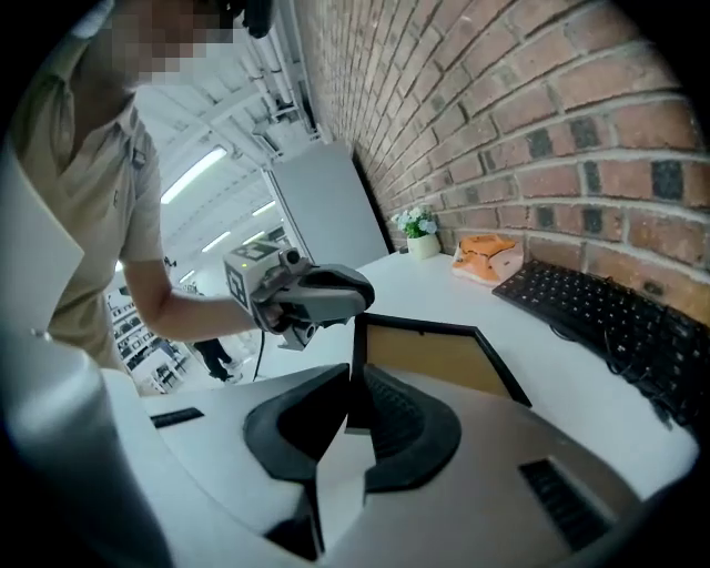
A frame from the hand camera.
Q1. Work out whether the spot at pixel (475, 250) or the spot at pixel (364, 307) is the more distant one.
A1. the spot at pixel (475, 250)

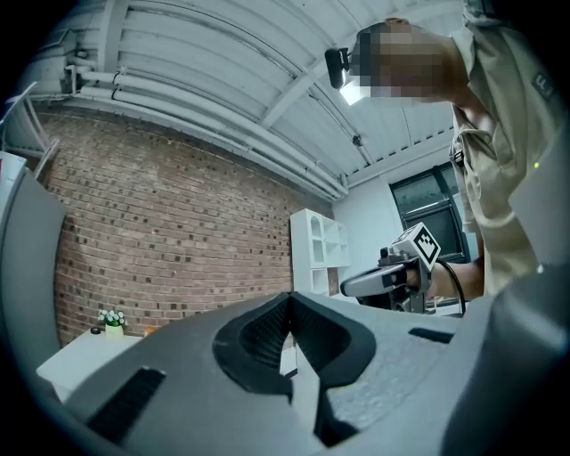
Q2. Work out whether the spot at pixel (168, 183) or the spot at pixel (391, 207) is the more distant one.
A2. the spot at pixel (391, 207)

